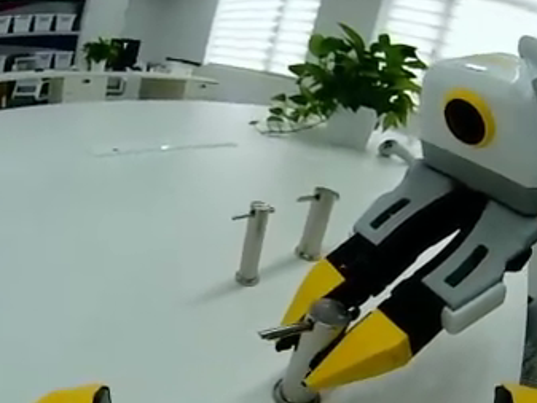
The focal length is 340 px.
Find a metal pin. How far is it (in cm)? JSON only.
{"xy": [322, 201], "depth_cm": 28.8}
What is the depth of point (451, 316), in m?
0.129
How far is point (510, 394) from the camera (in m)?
0.086
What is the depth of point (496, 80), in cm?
10.6
